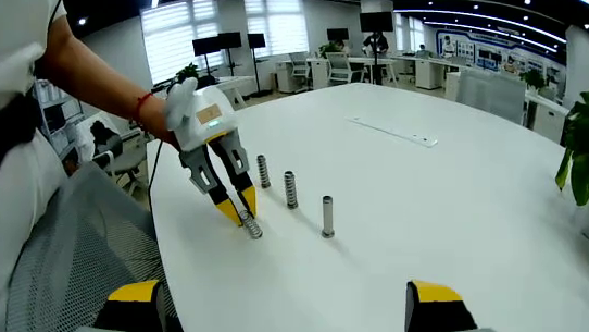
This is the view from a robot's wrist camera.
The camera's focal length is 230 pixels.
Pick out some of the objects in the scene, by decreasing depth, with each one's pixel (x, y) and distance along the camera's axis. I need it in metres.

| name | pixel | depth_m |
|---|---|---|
| black monitor | [333, 34] | 5.090 |
| black monitor | [255, 40] | 4.296 |
| black monitor | [227, 40] | 3.942 |
| green potted plant | [330, 47] | 3.819 |
| white cabinet | [320, 68] | 3.768 |
| black monitor | [204, 46] | 3.745 |
| gray mesh chair | [341, 71] | 3.486 |
| black monitor | [375, 22] | 2.841 |
| green potted plant | [190, 70] | 2.756 |
| silver metal cylinder | [265, 182] | 0.405 |
| silver metal cylinder | [290, 188] | 0.333 |
| silver metal cylinder | [328, 229] | 0.283 |

